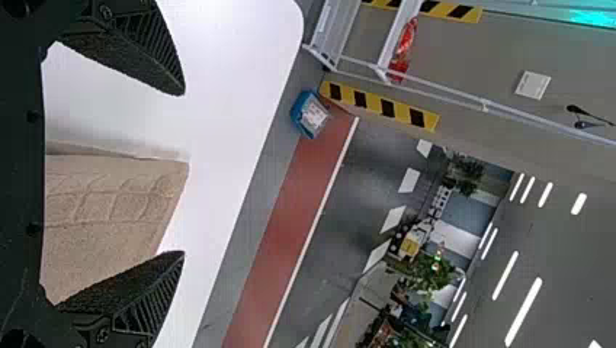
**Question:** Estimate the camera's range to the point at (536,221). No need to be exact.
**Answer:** It's 681cm away.

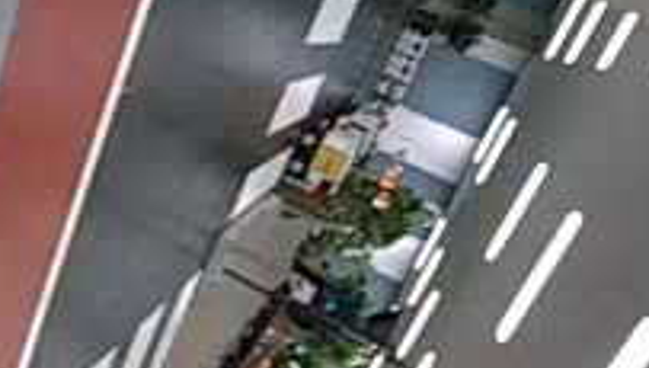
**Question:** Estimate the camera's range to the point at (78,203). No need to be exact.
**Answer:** It's 311cm away.

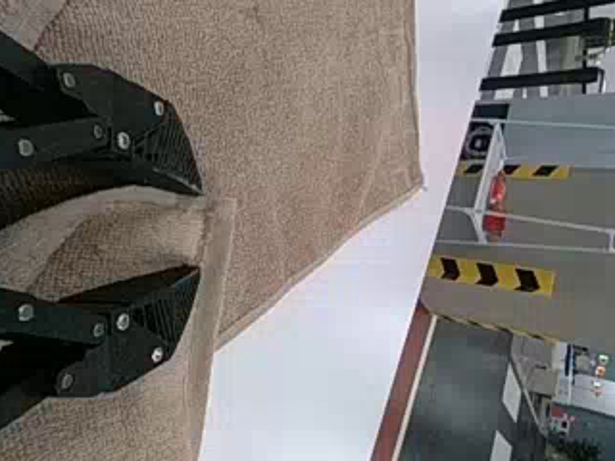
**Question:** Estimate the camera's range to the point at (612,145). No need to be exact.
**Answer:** It's 200cm away.

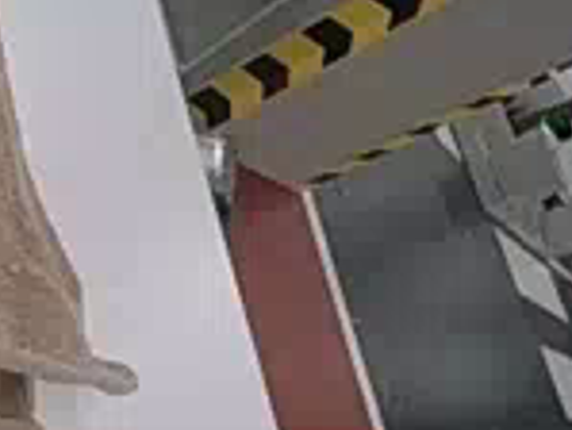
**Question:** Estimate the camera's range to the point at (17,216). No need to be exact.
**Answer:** It's 32cm away.

